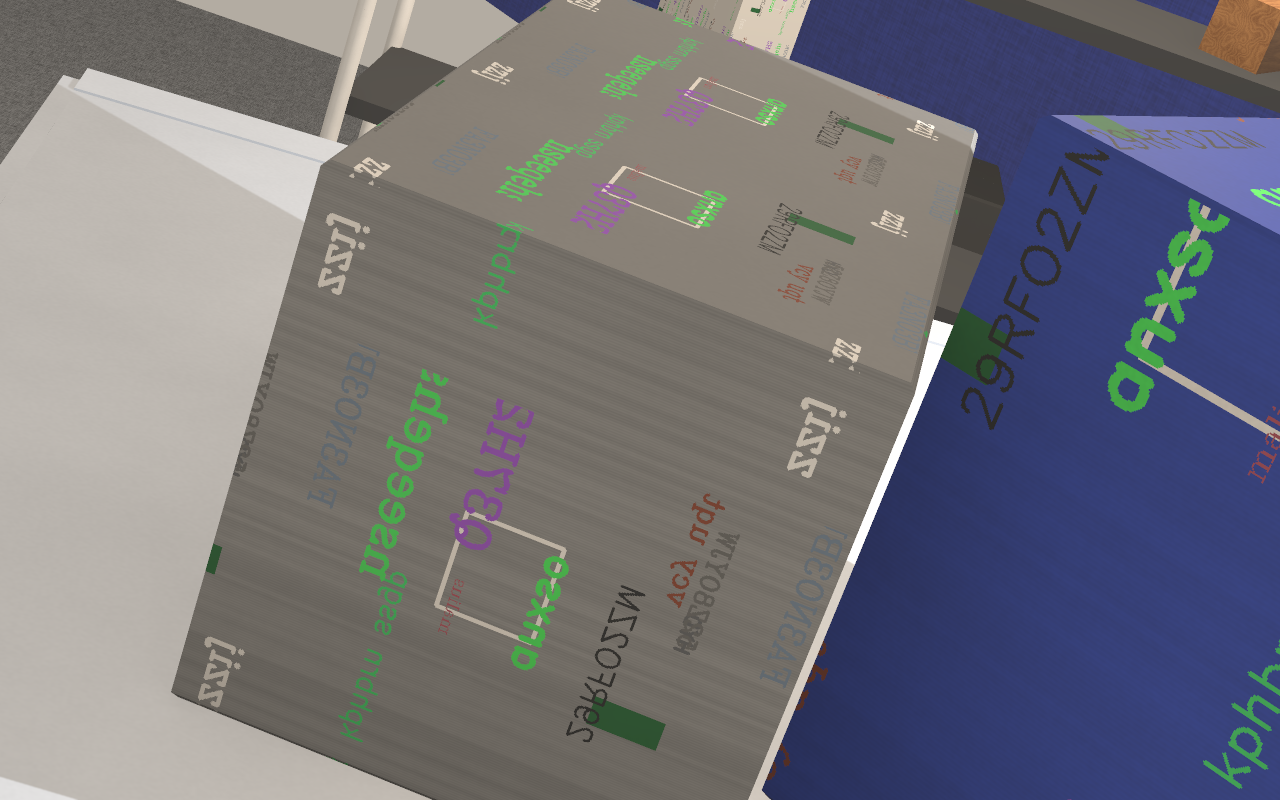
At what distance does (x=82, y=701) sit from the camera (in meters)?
0.261

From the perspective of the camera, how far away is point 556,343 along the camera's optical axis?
243mm

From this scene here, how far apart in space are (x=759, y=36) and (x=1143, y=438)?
1.620 m

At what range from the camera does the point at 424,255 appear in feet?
0.796

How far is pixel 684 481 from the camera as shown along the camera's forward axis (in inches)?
9.66

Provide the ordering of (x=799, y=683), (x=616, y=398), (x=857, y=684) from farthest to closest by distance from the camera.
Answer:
(x=799, y=683) > (x=857, y=684) > (x=616, y=398)

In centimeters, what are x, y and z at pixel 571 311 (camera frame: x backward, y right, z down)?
(-24.1, -0.7, -1.0)

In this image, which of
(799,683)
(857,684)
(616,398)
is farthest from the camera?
(799,683)

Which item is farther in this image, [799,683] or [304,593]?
[799,683]

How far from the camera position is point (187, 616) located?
0.285m

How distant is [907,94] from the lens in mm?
4568

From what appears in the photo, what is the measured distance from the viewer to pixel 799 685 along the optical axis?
321 millimetres

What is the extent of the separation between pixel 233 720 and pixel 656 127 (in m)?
0.094

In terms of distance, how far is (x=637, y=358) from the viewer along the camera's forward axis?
0.242 metres

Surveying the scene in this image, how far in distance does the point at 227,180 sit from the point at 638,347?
0.678 feet

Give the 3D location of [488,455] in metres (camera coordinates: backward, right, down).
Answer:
(-0.249, -0.017, 0.006)

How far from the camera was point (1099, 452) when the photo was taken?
0.832 ft

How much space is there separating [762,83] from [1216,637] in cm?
12.3

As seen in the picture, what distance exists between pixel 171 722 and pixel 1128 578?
112 millimetres

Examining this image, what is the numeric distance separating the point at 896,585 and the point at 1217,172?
0.204ft

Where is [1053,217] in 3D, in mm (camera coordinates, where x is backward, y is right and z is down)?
(-255, 47, -21)

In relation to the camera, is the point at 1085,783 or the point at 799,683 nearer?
the point at 1085,783
